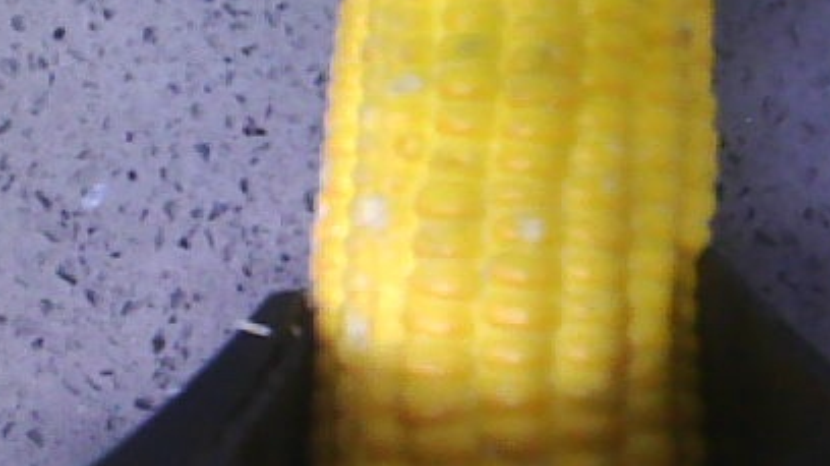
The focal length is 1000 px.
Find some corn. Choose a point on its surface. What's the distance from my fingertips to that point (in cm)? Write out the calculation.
Where the fingertips would meet: pixel (515, 363), depth ≈ 11.7 cm
Corn: pixel (517, 184), depth ≈ 10.4 cm
Ahead = object depth - fingertip depth = 10.4 - 11.7 = -1.3 cm
Right of the fingertips ≈ 0.0 cm
Down from the fingertips ≈ -2.2 cm
Distance = √(ahead² + right² + down²) = √((-1.3)² + 0.0² + (-2.2)²) = 2.6 cm
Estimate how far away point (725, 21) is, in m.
0.162
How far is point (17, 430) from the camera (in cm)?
14.0
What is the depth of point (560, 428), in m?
0.099
